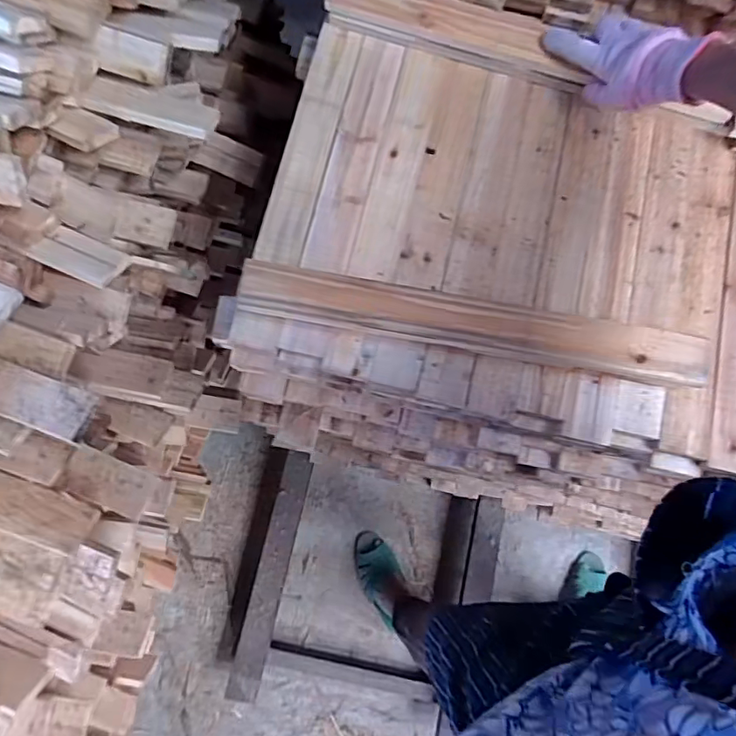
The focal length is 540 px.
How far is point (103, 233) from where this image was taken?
0.668 metres

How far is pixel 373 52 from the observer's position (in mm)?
652

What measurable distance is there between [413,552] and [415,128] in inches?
37.80

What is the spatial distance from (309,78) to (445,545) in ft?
3.507

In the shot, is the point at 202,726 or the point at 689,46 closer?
the point at 689,46

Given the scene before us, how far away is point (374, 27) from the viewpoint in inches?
25.40

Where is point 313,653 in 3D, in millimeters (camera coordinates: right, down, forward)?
(-120, 627, 1196)

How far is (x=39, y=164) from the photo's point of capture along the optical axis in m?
0.622

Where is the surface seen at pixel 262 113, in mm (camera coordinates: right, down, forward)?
(-195, -472, 1010)

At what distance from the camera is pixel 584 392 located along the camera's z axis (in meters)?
0.578

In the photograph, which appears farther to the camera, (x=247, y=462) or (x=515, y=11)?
(x=247, y=462)

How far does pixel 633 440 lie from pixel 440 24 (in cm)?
51.7

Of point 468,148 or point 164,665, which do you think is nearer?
point 468,148

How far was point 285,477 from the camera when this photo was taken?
4.026 feet

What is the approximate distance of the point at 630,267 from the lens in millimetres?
607

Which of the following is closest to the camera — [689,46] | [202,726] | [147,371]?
[689,46]

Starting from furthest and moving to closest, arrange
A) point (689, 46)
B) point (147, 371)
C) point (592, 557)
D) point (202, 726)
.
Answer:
point (592, 557) → point (202, 726) → point (147, 371) → point (689, 46)

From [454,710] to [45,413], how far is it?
1.878 feet

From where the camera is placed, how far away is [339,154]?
623 mm

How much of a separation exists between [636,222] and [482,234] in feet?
0.582

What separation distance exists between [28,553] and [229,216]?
0.616m

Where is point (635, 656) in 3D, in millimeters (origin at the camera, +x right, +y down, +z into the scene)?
(138, 149, 281)

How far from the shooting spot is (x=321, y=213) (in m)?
0.606
